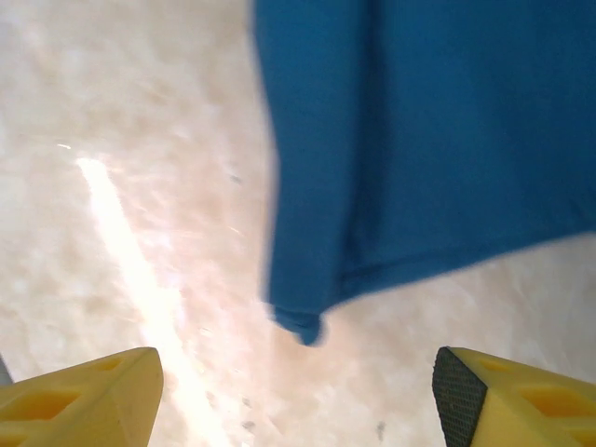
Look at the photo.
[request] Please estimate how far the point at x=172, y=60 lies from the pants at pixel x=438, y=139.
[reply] Approximately 165 mm
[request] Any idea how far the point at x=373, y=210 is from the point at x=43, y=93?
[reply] Approximately 208 mm
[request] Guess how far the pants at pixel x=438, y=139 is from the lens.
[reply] Approximately 219 mm
